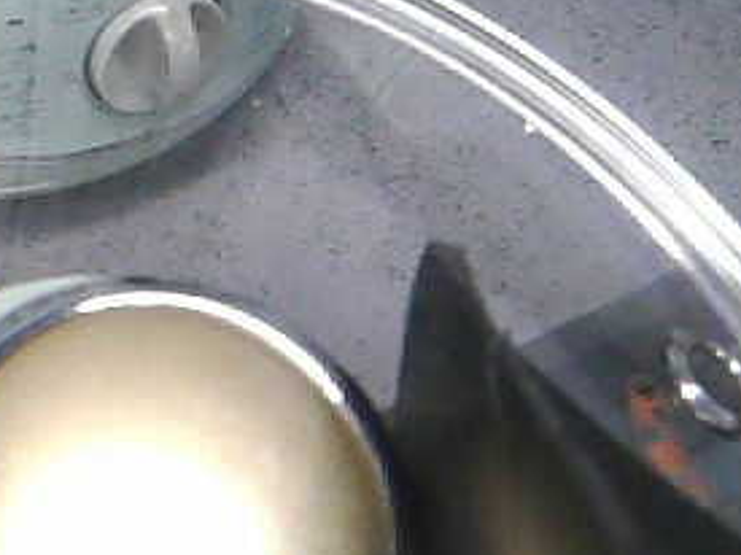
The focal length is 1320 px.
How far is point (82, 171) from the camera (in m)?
0.388
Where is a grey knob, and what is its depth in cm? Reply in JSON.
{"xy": [157, 52], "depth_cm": 34.3}
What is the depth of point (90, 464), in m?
0.100
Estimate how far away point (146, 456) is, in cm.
10.1
